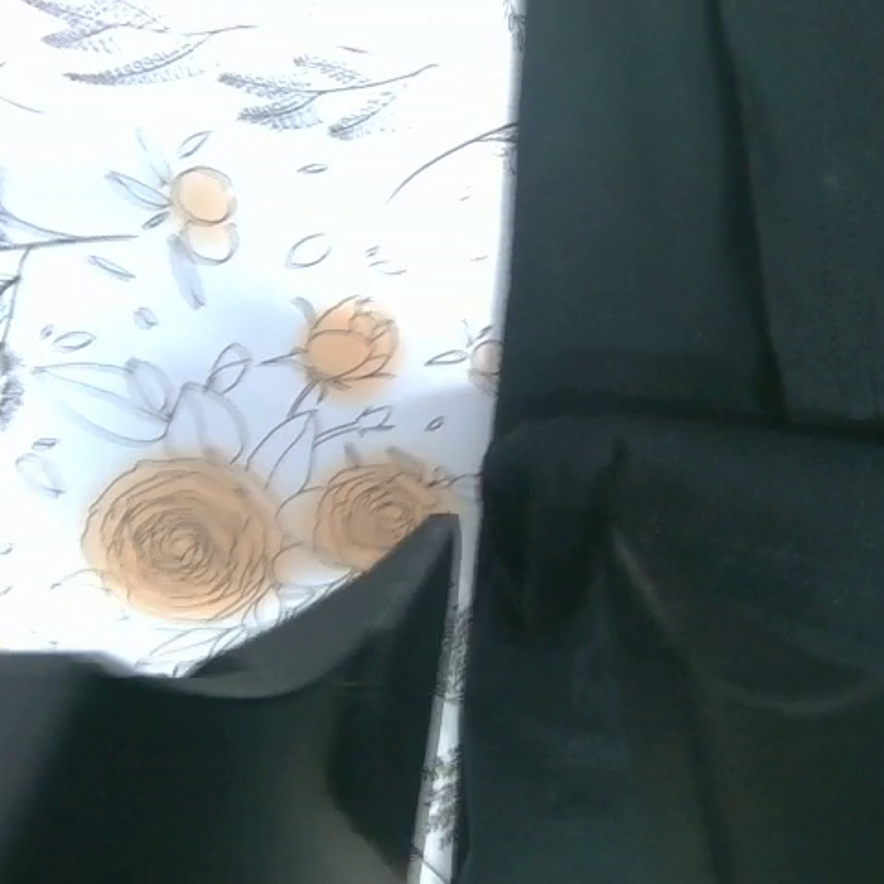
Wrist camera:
How much more forward travel do the fingers need to be level with the black cloth at (824,321)?
A. 4.2cm
B. 8.1cm

A.

The black cloth at (824,321) left of the gripper?
A. No
B. Yes

A.

